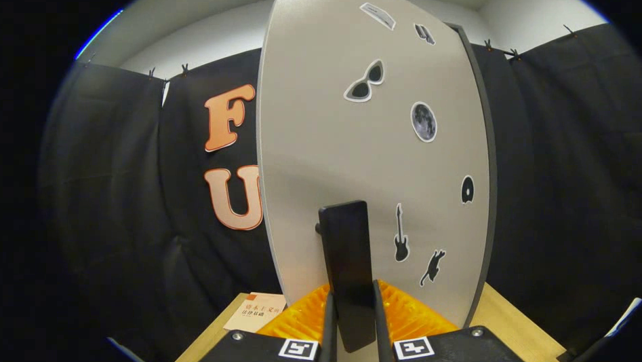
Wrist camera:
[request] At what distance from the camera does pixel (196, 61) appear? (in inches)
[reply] Around 38.9 inches.
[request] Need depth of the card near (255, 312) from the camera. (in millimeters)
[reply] Around 547 millimeters.
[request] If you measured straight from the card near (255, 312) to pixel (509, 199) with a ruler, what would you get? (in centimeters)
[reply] Around 106.2 centimeters.
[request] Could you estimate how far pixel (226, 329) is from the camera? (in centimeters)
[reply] Around 45.2 centimeters.
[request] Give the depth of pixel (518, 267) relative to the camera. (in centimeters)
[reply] Around 65.2 centimeters.
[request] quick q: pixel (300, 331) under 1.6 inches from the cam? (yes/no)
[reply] No.
